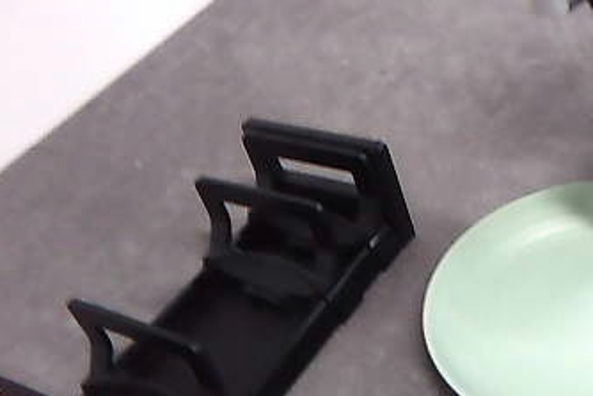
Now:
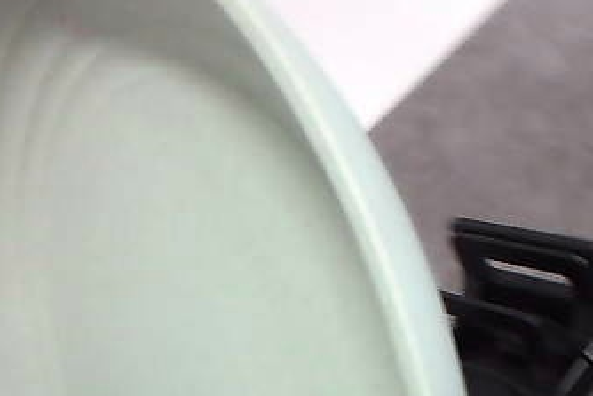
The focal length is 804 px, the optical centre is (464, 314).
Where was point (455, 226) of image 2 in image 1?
[248, 125]
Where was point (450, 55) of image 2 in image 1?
out of view
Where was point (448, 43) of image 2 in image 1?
out of view
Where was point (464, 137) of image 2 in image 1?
[262, 54]
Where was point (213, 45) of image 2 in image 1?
out of view
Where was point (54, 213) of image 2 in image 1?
out of view
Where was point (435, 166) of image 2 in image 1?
[233, 79]
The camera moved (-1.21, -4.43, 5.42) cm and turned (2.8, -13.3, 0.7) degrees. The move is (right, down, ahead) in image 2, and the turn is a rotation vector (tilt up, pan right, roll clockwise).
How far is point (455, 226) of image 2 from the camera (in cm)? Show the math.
In image 1: (248, 125)
Lens distortion: small
With the camera's turn undone = (248, 125) rotated by (-2.8, 13.3, -0.7) degrees = (439, 173)
Disparity in y = 173 - 226 = -53 px
Pixels from centre = 173 - 314 = -141 px
Depth = (focal length * move down - pixels from centre * move ahead) / disparity = (804 * (-4.43) - (-141) * 5.42) / (-53) = (-3561.72 - (-764.22)) / (-53) = -2797.5 / (-53) = 52.8 cm
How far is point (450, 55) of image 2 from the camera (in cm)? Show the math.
In image 1: out of view, so can't triangulate
Depth: about 92.3 cm
